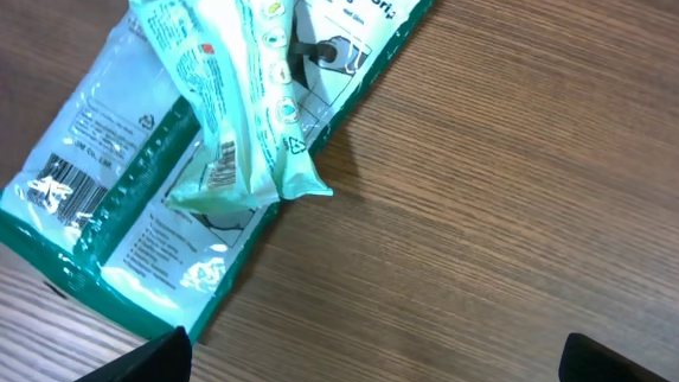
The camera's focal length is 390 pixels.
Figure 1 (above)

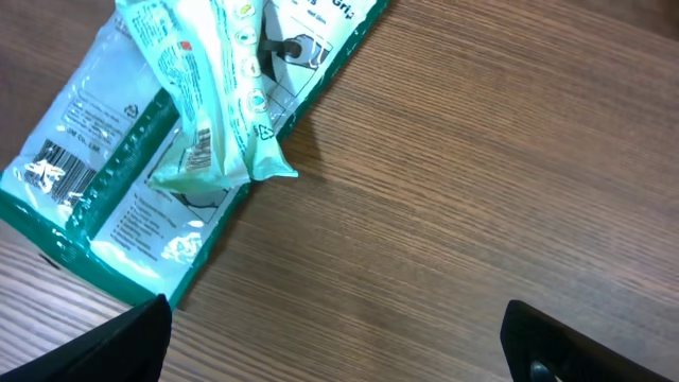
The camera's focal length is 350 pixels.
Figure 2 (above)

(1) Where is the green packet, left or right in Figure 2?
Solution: left
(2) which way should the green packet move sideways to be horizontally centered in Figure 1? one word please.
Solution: right
